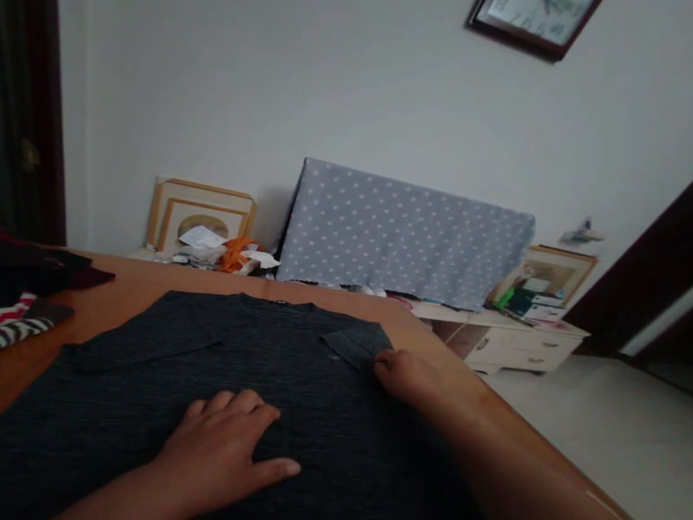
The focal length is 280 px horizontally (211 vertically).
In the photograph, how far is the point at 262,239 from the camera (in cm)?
144.7

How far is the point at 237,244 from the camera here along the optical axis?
132.1cm

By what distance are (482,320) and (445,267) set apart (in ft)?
1.643

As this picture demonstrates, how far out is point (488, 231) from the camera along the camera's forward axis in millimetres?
1632

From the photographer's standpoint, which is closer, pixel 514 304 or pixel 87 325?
pixel 87 325

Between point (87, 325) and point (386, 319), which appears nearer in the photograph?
point (87, 325)

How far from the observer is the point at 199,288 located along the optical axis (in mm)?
642

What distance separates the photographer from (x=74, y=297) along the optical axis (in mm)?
471

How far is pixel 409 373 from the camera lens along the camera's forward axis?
41.3 cm

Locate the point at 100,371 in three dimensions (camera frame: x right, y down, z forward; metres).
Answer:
(-0.330, 0.197, 0.329)

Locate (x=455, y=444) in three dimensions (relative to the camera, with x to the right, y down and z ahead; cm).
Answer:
(11.7, 26.8, 32.0)

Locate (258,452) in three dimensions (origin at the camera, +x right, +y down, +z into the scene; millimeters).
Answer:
(-97, 283, 291)

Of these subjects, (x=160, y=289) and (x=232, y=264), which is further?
(x=232, y=264)

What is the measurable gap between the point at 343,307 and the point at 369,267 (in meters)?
0.812

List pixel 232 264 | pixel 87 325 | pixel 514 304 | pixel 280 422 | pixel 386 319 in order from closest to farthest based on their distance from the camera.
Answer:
1. pixel 280 422
2. pixel 87 325
3. pixel 386 319
4. pixel 232 264
5. pixel 514 304

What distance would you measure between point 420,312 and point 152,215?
1609 millimetres

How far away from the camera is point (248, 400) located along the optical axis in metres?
0.305

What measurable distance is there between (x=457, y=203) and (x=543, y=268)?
1205 mm

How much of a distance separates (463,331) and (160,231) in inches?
72.50

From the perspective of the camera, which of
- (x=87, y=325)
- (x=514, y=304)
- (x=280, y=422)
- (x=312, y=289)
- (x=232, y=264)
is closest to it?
(x=280, y=422)

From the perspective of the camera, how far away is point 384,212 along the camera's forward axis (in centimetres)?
140.9

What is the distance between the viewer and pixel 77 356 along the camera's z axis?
33.8 centimetres

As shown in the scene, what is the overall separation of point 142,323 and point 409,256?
4.356 feet
